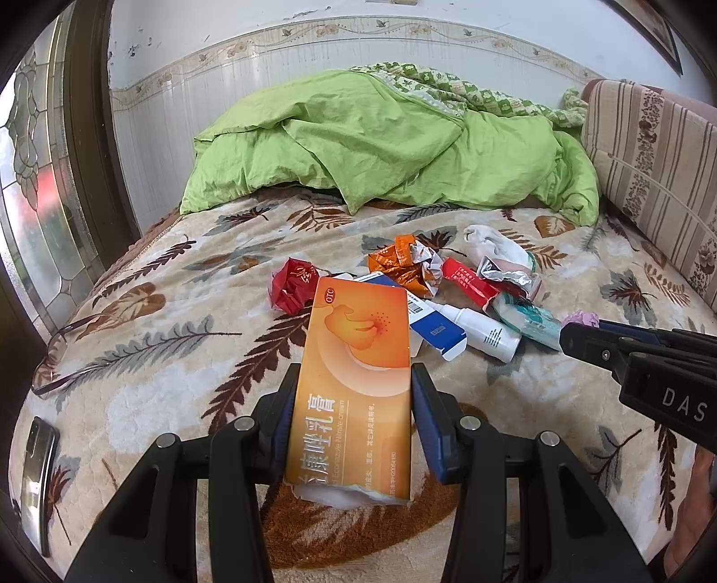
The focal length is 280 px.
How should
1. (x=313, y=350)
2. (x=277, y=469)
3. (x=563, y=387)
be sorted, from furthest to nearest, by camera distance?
(x=563, y=387)
(x=313, y=350)
(x=277, y=469)

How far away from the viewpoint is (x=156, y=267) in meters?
0.396

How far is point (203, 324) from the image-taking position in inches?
10.38

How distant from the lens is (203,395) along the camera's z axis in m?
0.191

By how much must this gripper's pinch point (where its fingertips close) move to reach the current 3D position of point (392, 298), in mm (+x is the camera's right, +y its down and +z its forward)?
(18, -35, 6)

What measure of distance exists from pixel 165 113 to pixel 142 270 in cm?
72.5

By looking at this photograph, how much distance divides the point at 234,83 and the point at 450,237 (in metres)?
0.846

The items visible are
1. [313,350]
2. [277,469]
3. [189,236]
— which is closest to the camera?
[277,469]

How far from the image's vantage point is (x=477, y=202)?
1.736ft

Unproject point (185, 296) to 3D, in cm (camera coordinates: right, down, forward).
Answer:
(-22.4, -0.3, 31.0)

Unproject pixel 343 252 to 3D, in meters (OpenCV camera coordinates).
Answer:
(-0.019, -0.063, 0.375)

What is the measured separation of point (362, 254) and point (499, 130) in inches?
20.72

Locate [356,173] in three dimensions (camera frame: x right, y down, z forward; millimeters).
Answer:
(-1, -237, 484)

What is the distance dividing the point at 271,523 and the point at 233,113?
805 mm

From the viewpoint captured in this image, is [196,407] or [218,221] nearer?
[196,407]

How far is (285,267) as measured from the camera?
263 millimetres

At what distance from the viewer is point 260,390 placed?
199 mm

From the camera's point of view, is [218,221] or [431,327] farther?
[218,221]

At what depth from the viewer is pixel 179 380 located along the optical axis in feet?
0.662

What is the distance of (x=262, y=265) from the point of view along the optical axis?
13.62 inches

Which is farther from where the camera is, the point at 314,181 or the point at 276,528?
the point at 314,181

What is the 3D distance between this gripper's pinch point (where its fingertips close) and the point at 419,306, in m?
0.116

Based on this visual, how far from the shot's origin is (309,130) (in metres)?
0.464

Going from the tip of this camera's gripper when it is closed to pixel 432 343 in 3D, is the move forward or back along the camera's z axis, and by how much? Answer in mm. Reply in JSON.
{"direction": "forward", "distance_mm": 66}

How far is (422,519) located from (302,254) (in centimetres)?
33.0

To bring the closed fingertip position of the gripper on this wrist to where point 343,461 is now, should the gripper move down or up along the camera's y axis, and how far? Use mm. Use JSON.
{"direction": "down", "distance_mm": 21}

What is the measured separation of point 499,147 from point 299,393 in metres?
0.673
